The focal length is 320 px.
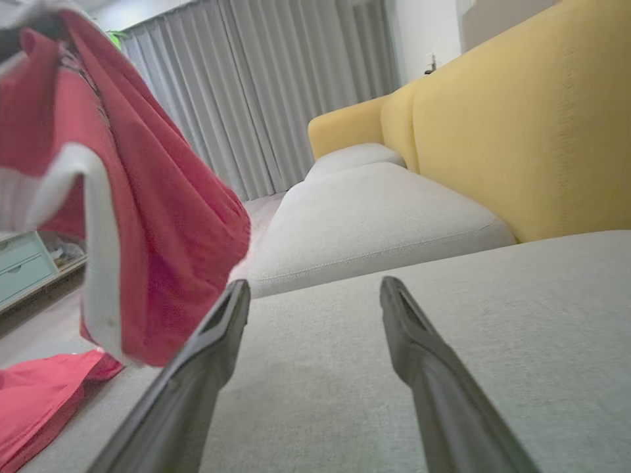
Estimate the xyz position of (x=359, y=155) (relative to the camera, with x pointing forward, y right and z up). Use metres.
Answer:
(2.122, 0.279, 0.515)

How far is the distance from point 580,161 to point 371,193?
506 mm

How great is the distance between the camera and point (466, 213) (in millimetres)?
672

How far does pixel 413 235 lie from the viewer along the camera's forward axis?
0.638 metres

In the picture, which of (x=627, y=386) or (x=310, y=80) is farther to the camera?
(x=310, y=80)

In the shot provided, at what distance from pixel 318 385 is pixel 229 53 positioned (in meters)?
3.842

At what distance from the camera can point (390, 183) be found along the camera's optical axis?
1.023 meters

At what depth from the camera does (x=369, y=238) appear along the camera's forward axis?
26.01 inches

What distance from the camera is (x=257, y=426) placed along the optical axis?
0.239 metres

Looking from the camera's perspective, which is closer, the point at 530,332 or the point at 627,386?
the point at 627,386

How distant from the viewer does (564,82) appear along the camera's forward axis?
48.7 cm

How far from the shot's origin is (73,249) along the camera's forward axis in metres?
2.398

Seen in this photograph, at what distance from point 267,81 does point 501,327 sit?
12.034ft

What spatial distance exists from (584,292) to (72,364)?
0.594m

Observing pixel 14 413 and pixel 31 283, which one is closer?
pixel 14 413

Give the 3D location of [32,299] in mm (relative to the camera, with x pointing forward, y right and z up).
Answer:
(2234, -2048, -455)

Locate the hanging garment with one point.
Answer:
(140, 217)

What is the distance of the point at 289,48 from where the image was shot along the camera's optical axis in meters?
3.365
